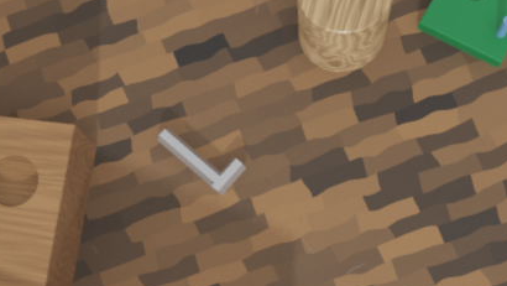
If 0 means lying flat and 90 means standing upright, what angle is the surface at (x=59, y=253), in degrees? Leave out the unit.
90
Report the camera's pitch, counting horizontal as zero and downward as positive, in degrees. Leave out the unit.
74
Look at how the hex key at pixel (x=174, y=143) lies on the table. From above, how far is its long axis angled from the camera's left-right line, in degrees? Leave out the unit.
41
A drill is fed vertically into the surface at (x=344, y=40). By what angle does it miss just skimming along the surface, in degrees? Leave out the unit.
0
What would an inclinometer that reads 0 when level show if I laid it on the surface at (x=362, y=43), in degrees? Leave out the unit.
90
